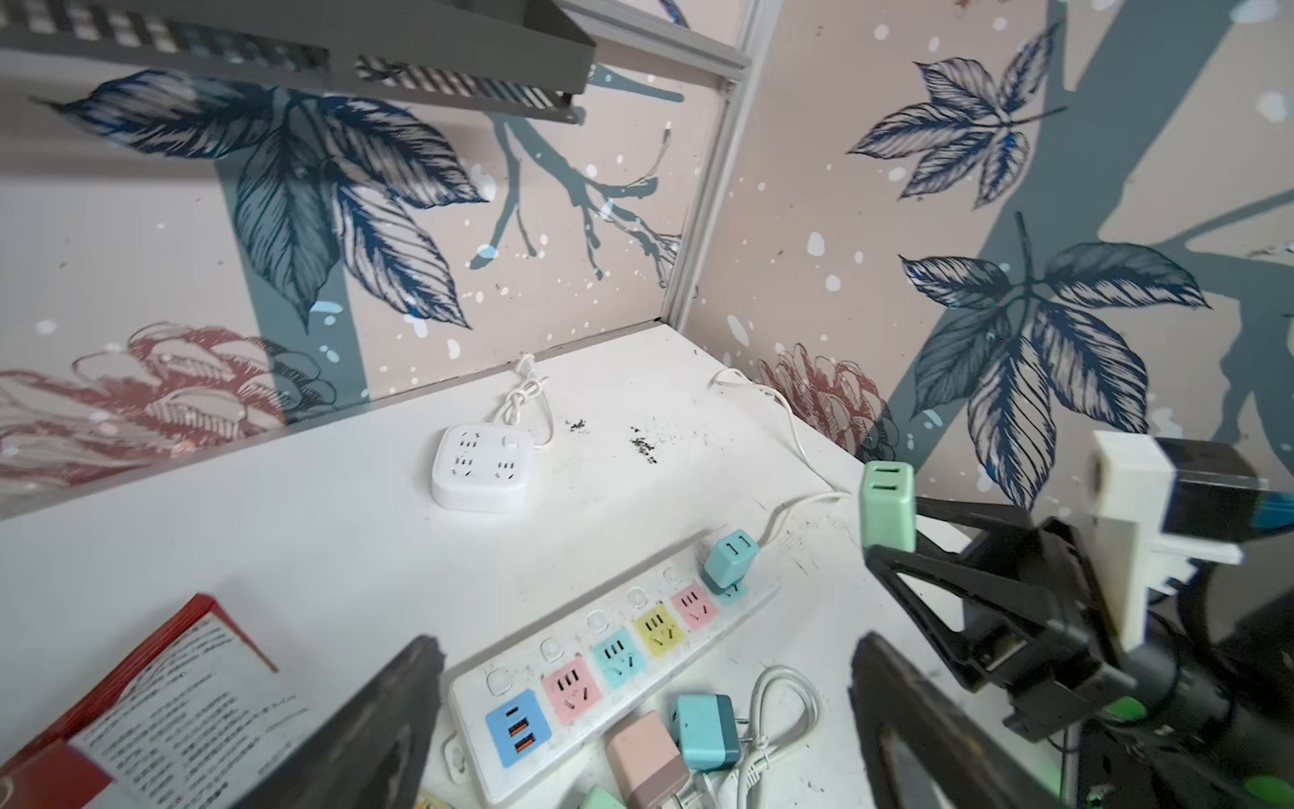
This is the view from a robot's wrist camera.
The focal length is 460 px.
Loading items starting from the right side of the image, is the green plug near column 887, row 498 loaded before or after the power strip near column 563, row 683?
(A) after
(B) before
B
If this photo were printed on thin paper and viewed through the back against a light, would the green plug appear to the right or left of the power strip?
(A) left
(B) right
A
